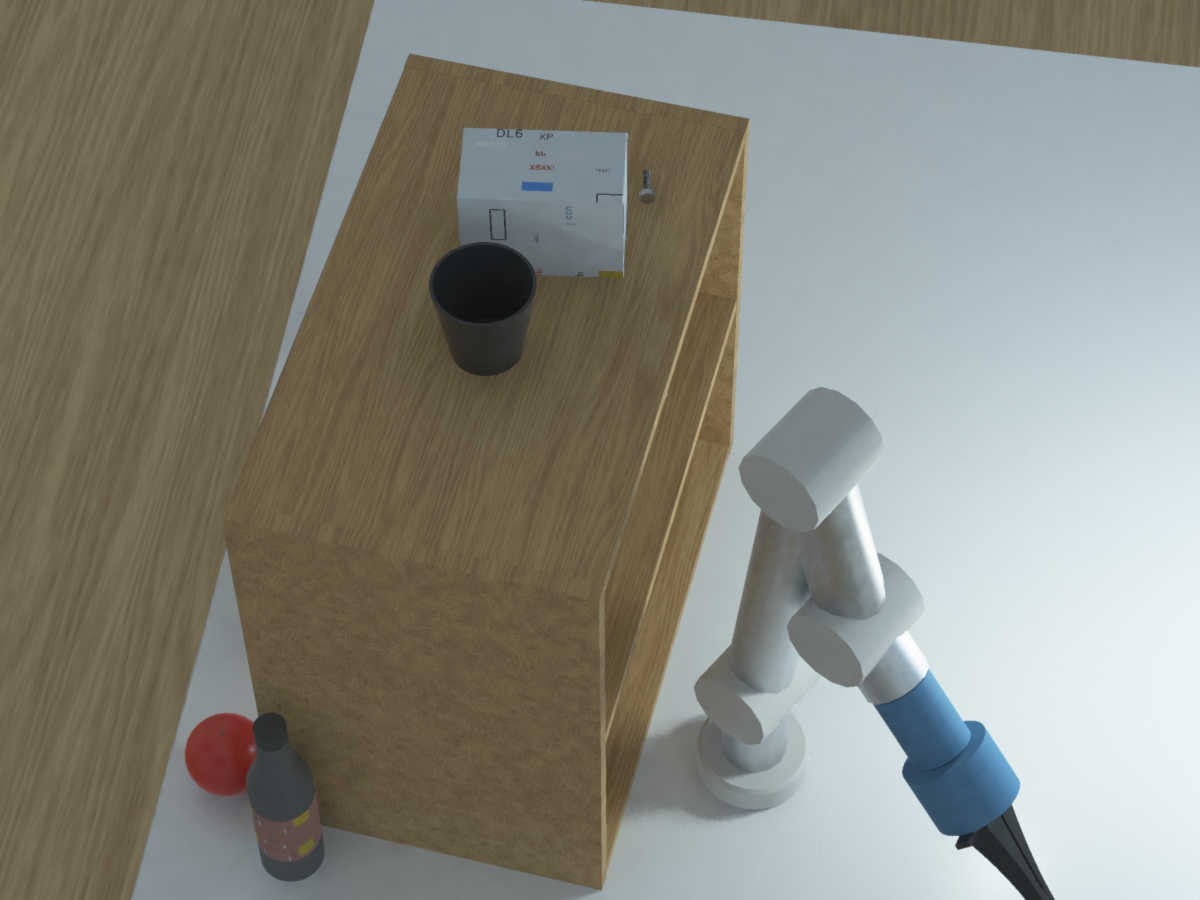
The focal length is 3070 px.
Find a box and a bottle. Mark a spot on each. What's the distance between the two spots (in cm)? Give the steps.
Box: at (547, 197), depth: about 255.3 cm
Bottle: at (283, 804), depth: about 273.3 cm
Gap in the image plane: about 57.7 cm
Depth gap = 273.3 - 255.3 = 18.0 cm
Straight-line distance = sqrt(gap in the image plane^2 + depth gap^2) = sqrt(57.7^2 + 18.0^2) = 60.4 cm
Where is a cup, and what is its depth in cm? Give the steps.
Pixel: (484, 305)
Opposite edges: (469, 244), (511, 367)
Apparent span = sqrt((511 - 469)^2 + (367 - 244)^2) = 130 px
True span: about 10.8 cm
Depth = focal length * true span / apparent span = 3070 * 10.8 / 130 = 255.0 cm
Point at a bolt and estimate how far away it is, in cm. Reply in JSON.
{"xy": [647, 192], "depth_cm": 266.8}
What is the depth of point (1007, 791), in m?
2.641
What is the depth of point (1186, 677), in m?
2.972
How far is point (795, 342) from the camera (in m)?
3.212
